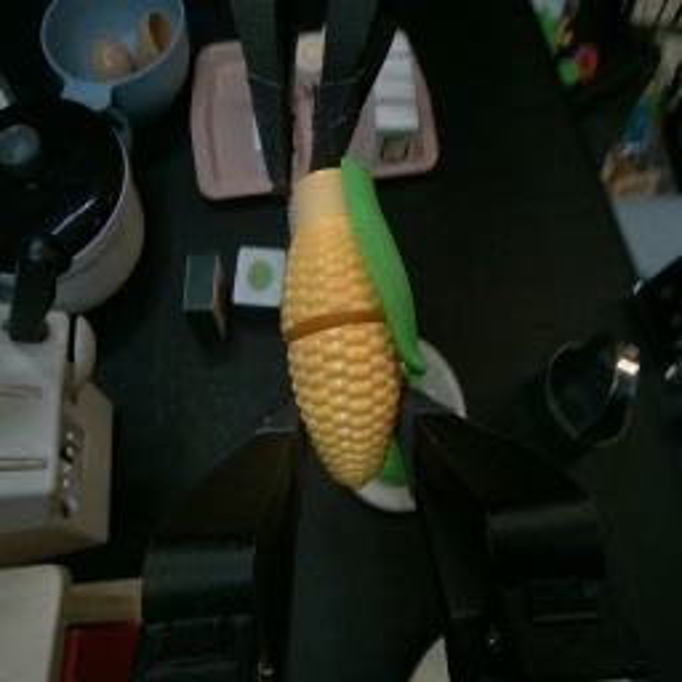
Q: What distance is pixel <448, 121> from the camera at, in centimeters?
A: ~49.6 cm
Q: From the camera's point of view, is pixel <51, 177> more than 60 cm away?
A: no
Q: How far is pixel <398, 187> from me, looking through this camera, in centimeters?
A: ~45.4 cm
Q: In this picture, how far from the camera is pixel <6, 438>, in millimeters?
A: ~187 mm
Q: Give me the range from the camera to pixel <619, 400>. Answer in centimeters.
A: ~36.0 cm
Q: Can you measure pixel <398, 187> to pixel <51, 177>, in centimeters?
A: ~31.5 cm
